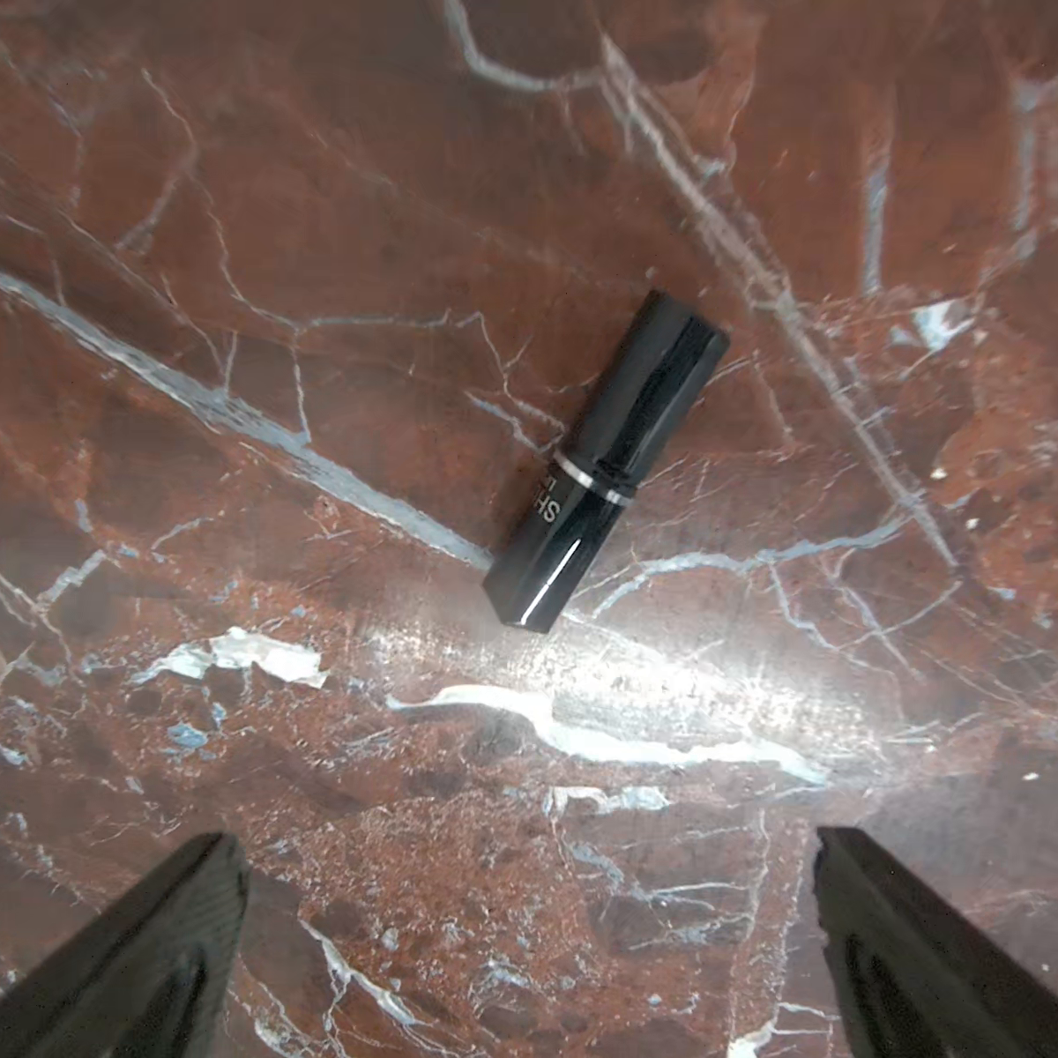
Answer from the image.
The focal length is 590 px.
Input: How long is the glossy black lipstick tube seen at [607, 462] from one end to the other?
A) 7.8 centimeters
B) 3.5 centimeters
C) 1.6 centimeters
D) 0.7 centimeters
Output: A)
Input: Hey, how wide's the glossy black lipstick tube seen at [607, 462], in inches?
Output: 0.8 inches.
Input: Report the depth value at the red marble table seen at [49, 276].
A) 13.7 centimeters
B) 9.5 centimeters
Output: A)
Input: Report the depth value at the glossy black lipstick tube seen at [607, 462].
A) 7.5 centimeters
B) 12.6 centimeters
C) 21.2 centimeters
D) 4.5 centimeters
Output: B)
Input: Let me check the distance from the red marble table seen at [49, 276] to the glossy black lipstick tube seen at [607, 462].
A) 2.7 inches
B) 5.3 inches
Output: B)
